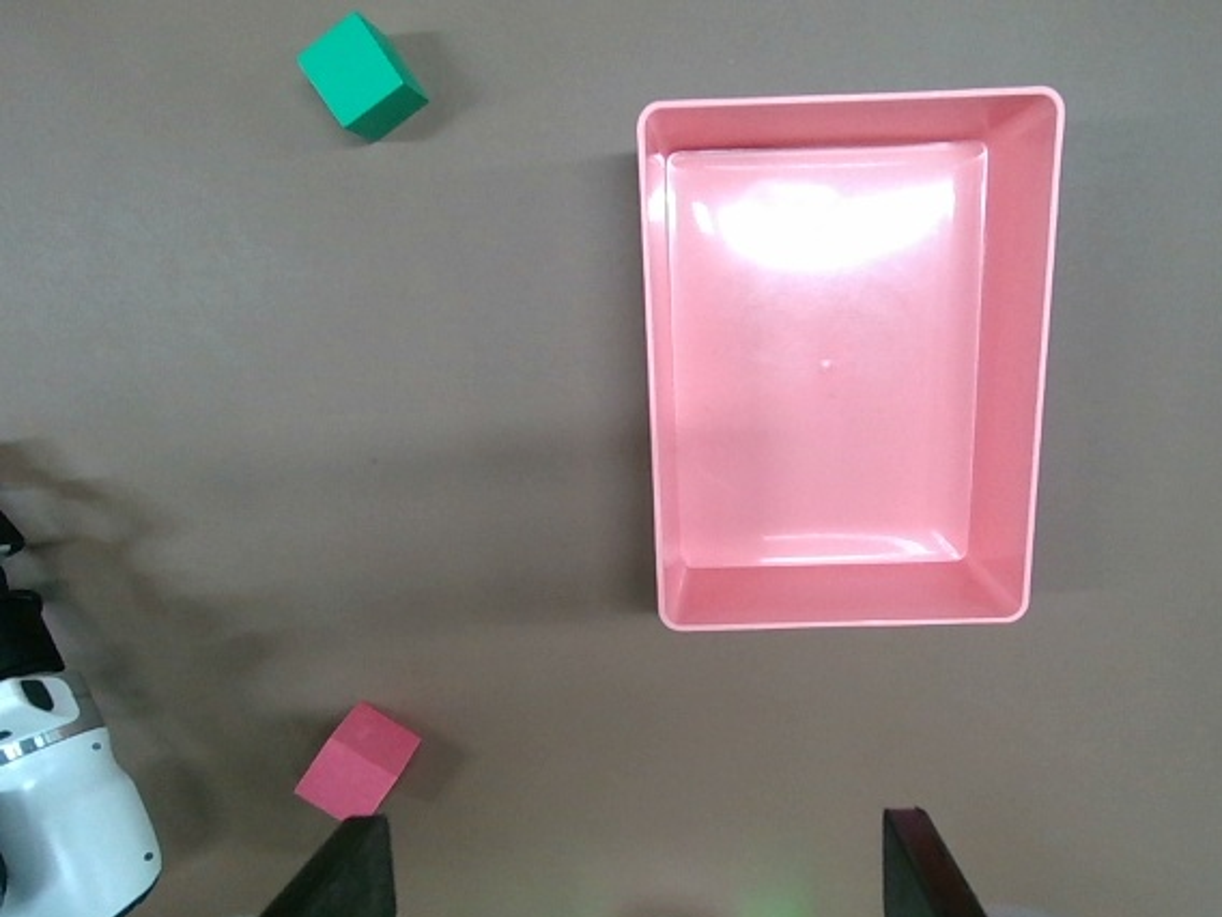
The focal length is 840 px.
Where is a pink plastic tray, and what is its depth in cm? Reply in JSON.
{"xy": [848, 248], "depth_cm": 57.8}
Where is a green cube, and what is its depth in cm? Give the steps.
Pixel: (356, 69)
Endpoints: (328, 104), (397, 52)
Apparent span = sqrt((397 - 328)^2 + (104 - 52)^2) = 86 px
True span: about 5.4 cm
Distance from the camera = focal length * true span / apparent span = 840 * 5.4 / 86 = 52.7 cm
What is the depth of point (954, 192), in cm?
56.6
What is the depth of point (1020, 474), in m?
0.54
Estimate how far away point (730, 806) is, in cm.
70.1
